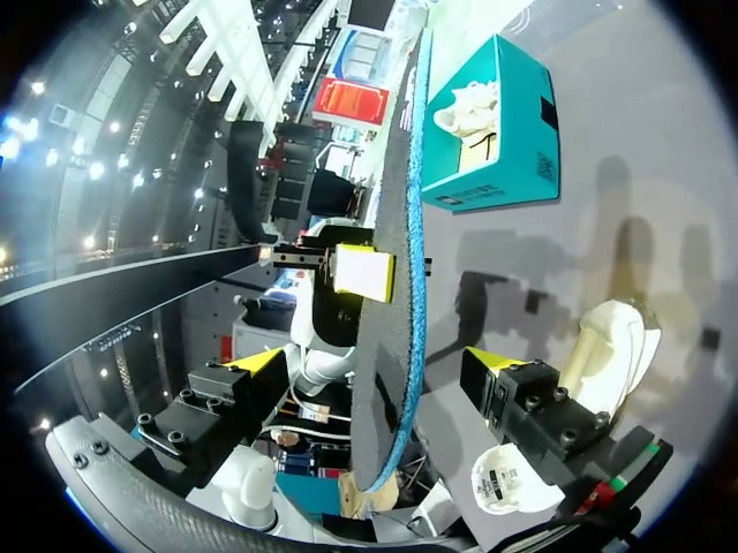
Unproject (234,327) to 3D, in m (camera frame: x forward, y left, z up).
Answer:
(4.685, 3.099, -1.397)

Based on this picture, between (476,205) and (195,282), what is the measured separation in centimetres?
772.4

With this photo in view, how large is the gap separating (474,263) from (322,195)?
21.805ft

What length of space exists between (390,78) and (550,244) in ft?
25.386

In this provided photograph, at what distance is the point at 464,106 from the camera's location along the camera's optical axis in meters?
0.430

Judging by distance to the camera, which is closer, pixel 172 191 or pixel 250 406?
pixel 250 406

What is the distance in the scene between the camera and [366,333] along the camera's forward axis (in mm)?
141

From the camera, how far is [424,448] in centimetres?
49.4

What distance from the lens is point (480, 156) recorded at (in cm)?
52.9

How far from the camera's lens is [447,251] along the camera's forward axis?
64.7 centimetres

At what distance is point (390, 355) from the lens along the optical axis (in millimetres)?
94

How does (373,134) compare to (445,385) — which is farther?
(373,134)

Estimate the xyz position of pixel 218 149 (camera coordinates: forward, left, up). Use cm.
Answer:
(546.7, 451.6, 336.8)

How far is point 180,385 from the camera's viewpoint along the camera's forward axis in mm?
5272

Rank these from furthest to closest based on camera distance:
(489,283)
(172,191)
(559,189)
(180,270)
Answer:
(180,270)
(172,191)
(489,283)
(559,189)

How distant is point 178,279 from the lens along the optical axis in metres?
5.141

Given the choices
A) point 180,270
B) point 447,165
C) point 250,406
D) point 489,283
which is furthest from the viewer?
point 180,270

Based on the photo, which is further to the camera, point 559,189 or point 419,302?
point 559,189

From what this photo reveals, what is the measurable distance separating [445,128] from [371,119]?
7.168 metres

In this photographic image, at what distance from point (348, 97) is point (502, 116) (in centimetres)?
769.6

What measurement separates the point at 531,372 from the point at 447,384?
0.514m

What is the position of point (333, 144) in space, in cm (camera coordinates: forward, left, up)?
(680.8, 123.5, 370.4)

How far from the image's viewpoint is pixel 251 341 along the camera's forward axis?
15.044 feet
